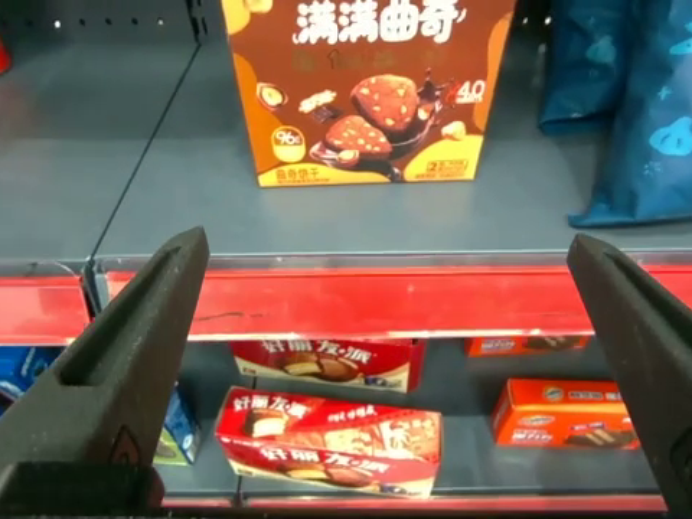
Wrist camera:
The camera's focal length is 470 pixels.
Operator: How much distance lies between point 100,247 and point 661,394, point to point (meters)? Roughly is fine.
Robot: 0.27
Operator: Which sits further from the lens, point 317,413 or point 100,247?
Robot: point 317,413
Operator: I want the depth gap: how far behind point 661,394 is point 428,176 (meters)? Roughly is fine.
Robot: 0.20
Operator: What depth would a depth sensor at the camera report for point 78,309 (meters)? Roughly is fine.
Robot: 0.26
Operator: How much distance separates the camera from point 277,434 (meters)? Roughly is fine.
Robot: 0.50
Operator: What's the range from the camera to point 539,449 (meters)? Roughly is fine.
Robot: 0.58
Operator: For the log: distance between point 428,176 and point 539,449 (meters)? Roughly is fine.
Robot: 0.46
